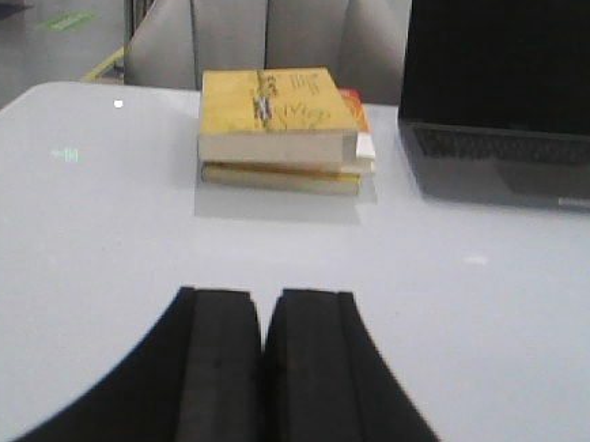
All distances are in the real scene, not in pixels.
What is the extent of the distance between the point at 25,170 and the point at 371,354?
60.7 centimetres

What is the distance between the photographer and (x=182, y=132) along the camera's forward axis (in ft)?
2.490

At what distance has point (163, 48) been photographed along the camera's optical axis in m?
1.050

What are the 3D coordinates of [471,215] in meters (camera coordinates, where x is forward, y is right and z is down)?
(0.618, 0.160, -0.005)

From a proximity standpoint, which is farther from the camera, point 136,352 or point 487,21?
point 487,21

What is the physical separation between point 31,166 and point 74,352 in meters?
0.304

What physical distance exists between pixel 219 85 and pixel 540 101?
388mm

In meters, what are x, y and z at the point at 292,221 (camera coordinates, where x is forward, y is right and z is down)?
(0.583, -0.002, 0.000)

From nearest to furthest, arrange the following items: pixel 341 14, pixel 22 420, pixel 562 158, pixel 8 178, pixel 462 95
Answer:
pixel 22 420
pixel 8 178
pixel 562 158
pixel 462 95
pixel 341 14

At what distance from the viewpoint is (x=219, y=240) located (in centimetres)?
54.1

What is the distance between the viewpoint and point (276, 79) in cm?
74.5

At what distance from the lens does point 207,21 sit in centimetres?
110.1

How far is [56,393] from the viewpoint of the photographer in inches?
14.66

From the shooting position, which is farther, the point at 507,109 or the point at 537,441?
the point at 507,109

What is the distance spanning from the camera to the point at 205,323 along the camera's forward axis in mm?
104

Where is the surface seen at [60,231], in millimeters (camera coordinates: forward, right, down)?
(535, -190, 9)

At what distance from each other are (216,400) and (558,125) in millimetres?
818

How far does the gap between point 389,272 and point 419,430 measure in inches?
17.28

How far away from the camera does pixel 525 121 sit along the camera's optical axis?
2.690 ft

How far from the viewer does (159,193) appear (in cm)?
61.1

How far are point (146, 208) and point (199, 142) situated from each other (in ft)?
0.249

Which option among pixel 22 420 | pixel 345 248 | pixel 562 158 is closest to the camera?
pixel 22 420

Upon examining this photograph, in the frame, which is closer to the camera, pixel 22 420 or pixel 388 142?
pixel 22 420
